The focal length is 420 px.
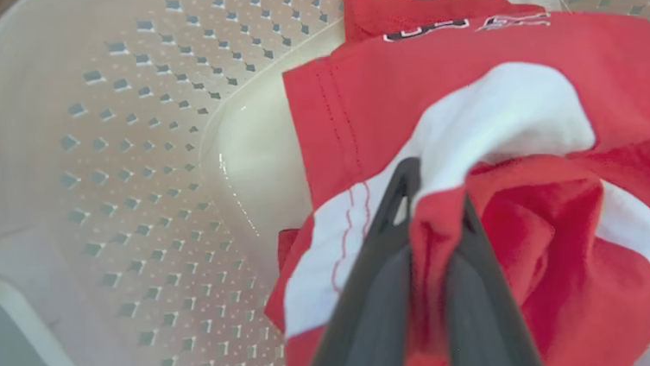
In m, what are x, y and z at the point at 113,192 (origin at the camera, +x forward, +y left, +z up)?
(0.190, 0.084, -0.003)

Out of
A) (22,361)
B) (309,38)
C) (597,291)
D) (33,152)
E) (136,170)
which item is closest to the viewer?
(597,291)

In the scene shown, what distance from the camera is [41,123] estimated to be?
0.155m

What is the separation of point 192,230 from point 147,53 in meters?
0.090

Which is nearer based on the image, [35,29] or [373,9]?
[35,29]

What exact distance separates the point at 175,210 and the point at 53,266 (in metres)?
0.073

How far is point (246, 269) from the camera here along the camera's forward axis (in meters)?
0.247

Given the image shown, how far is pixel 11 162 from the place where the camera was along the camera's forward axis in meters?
0.147

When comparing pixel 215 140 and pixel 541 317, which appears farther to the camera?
pixel 215 140

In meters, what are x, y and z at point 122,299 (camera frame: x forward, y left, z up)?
(0.173, 0.072, -0.042)

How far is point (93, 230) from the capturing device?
0.573 feet

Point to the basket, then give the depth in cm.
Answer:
(119, 22), 15.4 cm

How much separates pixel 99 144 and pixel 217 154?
69 millimetres

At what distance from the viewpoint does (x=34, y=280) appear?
0.147 metres

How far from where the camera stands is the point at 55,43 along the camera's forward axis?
0.143m

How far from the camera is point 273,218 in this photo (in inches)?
9.91

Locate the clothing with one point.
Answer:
[594, 57]

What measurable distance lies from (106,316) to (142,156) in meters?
0.075

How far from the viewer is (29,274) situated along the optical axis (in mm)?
146
